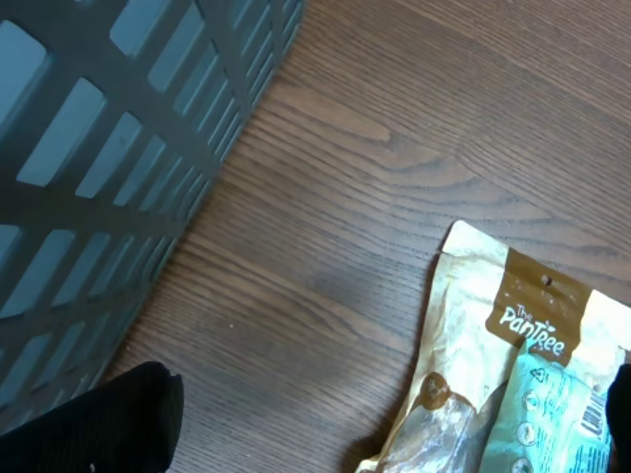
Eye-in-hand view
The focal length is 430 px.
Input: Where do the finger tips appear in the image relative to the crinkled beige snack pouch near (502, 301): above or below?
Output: below
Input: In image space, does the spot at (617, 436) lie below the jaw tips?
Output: yes
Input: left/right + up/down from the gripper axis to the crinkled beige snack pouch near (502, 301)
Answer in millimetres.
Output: 80 mm right; 89 mm down
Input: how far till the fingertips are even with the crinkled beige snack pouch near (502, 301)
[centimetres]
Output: 16.3 cm
